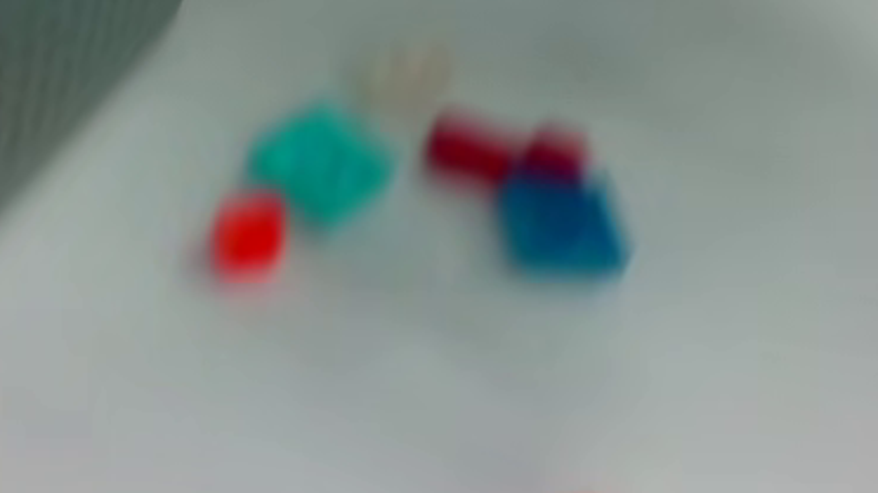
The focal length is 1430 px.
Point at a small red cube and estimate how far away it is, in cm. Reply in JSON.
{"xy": [249, 234], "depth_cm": 38.1}
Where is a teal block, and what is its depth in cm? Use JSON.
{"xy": [322, 159], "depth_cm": 40.9}
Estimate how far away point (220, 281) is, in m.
0.38
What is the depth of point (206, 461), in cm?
34.3
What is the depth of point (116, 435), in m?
0.34
